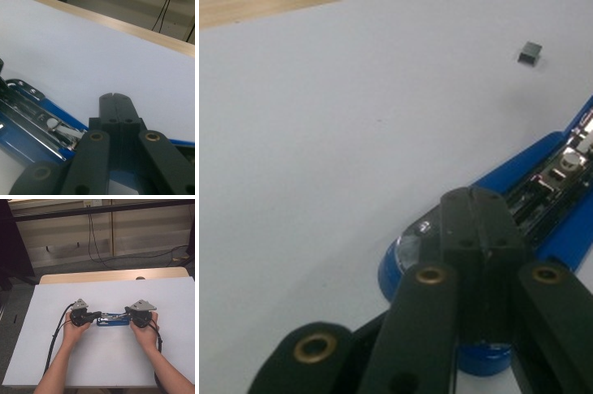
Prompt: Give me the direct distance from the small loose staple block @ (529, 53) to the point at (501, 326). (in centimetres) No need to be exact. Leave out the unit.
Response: 24

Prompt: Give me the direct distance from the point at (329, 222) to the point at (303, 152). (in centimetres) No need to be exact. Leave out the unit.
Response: 5

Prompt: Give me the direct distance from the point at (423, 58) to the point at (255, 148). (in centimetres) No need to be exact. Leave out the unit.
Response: 14

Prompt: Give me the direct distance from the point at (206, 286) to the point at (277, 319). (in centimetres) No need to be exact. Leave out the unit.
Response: 3

